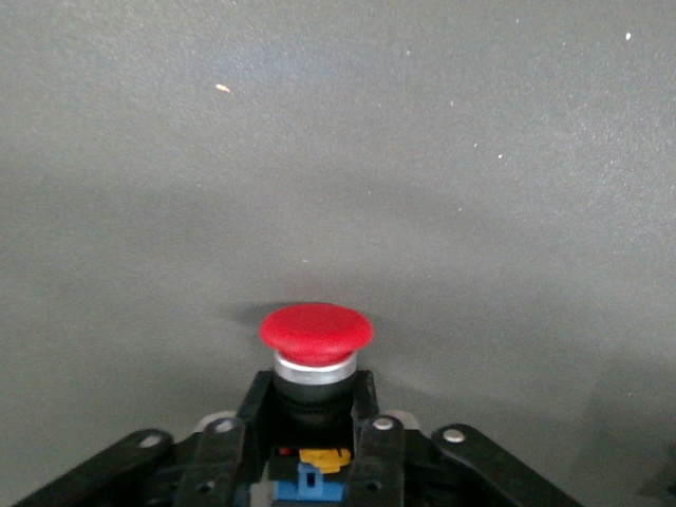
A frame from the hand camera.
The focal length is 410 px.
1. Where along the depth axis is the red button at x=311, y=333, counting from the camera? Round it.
Maybe 14 cm.
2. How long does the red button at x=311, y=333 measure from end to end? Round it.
Around 4 cm, longest side.
